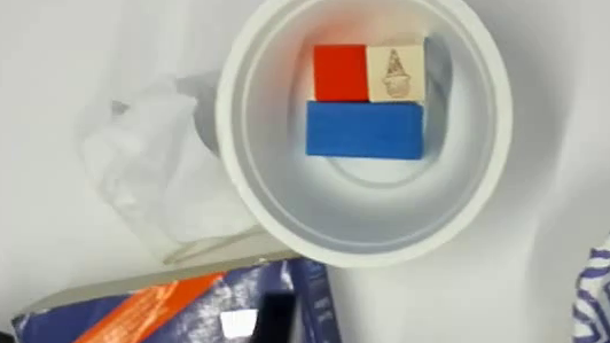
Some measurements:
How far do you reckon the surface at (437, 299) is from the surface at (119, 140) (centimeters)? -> ~20.6 cm
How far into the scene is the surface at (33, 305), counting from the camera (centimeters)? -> ~52.7 cm
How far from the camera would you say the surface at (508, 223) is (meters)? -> ~0.470 m
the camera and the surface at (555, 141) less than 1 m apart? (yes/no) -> yes
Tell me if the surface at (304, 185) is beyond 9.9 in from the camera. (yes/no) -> yes
